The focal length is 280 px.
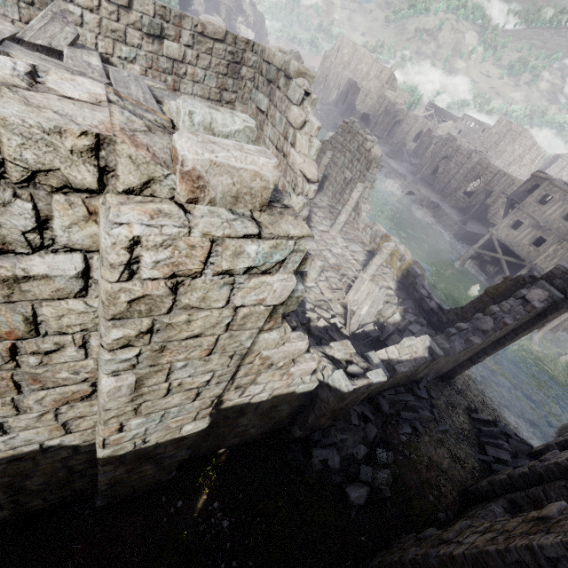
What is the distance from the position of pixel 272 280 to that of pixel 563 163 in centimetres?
7712

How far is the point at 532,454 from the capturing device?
1134 cm

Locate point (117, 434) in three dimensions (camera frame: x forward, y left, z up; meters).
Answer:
(3.20, 1.87, -1.69)

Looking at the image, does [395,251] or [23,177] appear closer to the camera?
[23,177]

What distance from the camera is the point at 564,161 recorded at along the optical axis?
5331cm

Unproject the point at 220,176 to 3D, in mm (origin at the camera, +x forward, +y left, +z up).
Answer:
(1660, 371, 630)

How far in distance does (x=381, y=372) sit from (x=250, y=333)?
17.0 feet

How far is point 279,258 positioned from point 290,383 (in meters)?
3.89

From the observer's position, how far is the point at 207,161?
1569mm

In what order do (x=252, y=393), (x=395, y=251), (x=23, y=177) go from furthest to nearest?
(x=395, y=251)
(x=252, y=393)
(x=23, y=177)

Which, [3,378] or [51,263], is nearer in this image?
[51,263]

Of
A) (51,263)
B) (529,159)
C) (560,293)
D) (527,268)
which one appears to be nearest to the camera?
(51,263)

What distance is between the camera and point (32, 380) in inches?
95.3

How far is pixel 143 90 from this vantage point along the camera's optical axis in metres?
5.47

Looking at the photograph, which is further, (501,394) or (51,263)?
(501,394)

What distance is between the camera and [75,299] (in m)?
1.96

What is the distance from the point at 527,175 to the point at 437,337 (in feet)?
196

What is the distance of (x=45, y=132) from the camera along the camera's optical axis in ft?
4.03

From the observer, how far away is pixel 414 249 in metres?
29.8

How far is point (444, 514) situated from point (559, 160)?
71.8 m

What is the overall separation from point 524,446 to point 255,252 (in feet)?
51.5

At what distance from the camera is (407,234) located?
32.2 m

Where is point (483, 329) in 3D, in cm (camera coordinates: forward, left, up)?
(1018, -714, -164)
